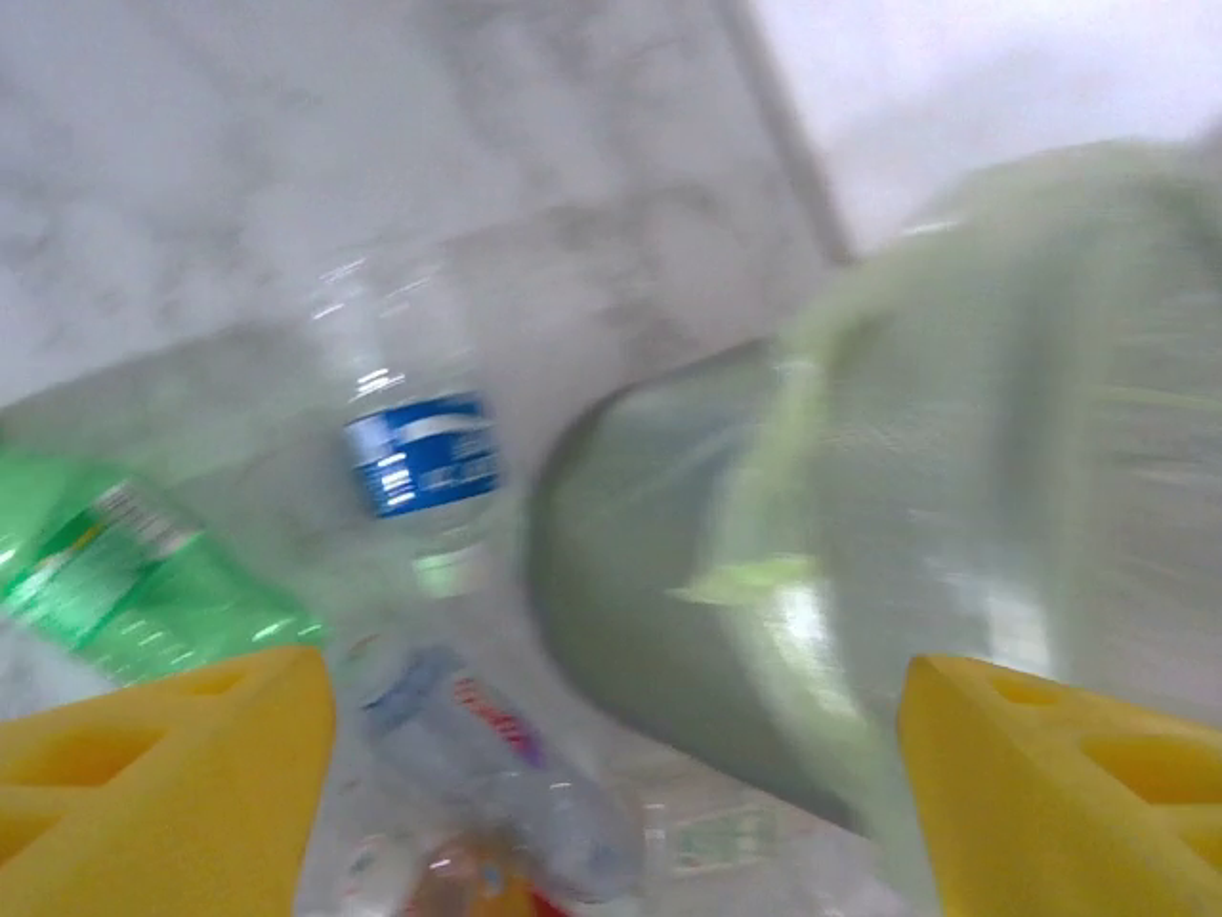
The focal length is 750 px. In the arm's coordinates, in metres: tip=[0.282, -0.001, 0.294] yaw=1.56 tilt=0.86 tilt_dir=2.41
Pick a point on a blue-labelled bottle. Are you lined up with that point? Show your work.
Blue-labelled bottle: at (424, 455)
Spot straight below the gripper: (241, 575)
Gap right in the picture ≈ 0.067 m
Gap up in the picture ≈ 0.049 m
Picture right, in the arm's axes = (cos(yaw), sin(yaw)) = (cos(1.56), sin(1.56)) = (0.011, 1.000)
Picture up, in the arm's axes = (-sin(yaw), cos(yaw)) = (-1.000, 0.011)
Move = gap right × picture right + gap up × picture up = 0.067 × (0.011, 1.000) + 0.049 × (-1.000, 0.011) = (-0.048, 0.068) m
Goal = tip + move = (0.282, -0.001) + (-0.048, 0.068) = (0.234, 0.067) m
Distance to move = √((-0.048)² + 0.068²) = 0.083 m
Lined up (within 0.02 m)? 0.083 ≥ 0.02, so no
